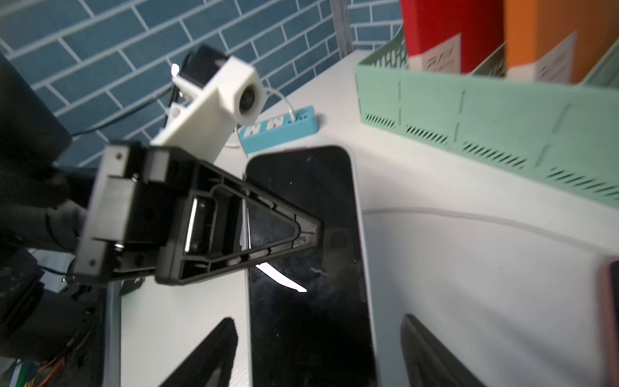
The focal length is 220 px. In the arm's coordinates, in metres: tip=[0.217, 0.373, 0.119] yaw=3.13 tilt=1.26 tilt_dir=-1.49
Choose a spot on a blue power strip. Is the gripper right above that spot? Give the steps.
Blue power strip: pixel (271, 132)
Where the gripper would land: (328, 341)
Error right in the image ≈ -0.105 m
Error up in the image ≈ 0.345 m
Image right, in the arm's axes = (cos(yaw), sin(yaw)) = (cos(3.13), sin(3.13)) = (-1.000, 0.012)
Image up, in the arm's axes = (-sin(yaw), cos(yaw)) = (-0.012, -1.000)
Move = error right · image right + error up · image up = -0.105 · (-1.000, 0.012) + 0.345 · (-0.012, -1.000) = (0.101, -0.346) m
Target = tip + move = (0.217, 0.373) + (0.101, -0.346) = (0.318, 0.027) m
Length of the move = √(0.101² + (-0.346)²) = 0.360 m
Lined up (within 0.02 m)? 0.360 ≥ 0.02, so no
